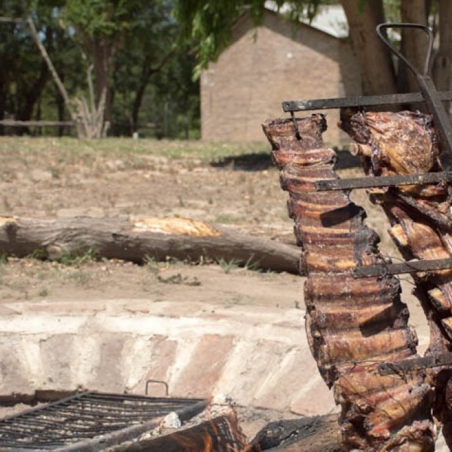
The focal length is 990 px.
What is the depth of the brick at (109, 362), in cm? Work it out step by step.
Endpoints: (107, 333), (106, 390)
Real size ≈ 25.9 cm
Size in pixels = √((107 - 106)² + (390 - 333)²) = 57 px
Depth = focal length · real size / size in pixels = 990 · 25.9 / 57 = 449.8 cm
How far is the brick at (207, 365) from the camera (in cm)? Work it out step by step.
Endpoints: (217, 334), (190, 395)
Real size ≈ 30.0 cm
Size in pixels = √((217 - 190)² + (395 - 334)²) = 67 px
Depth = focal length · real size / size in pixels = 990 · 30.0 / 67 = 443.3 cm
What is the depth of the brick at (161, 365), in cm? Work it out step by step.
Endpoints: (158, 336), (147, 390)
Real size ≈ 25.1 cm
Size in pixels = √((158 - 147)² + (390 - 336)²) = 55 px
Depth = focal length · real size / size in pixels = 990 · 25.1 / 55 = 451.8 cm
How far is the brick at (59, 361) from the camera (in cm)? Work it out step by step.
Endpoints: (57, 333), (64, 395)
Real size ≈ 27.8 cm
Size in pixels = √((64 - 57)² + (395 - 333)²) = 62 px
Depth = focal length · real size / size in pixels = 990 · 27.8 / 62 = 443.9 cm
